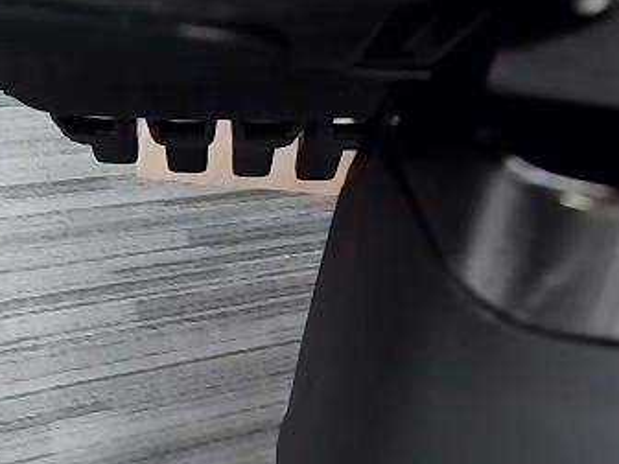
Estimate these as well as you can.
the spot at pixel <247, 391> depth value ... 602 millimetres
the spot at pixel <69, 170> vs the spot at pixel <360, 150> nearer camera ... the spot at pixel <360, 150>
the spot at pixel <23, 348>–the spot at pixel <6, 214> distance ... 148 millimetres
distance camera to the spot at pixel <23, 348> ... 529 millimetres
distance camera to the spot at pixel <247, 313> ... 627 millimetres
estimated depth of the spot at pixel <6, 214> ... 560 millimetres
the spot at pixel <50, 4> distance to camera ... 45 millimetres
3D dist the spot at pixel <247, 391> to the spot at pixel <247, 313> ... 85 millimetres
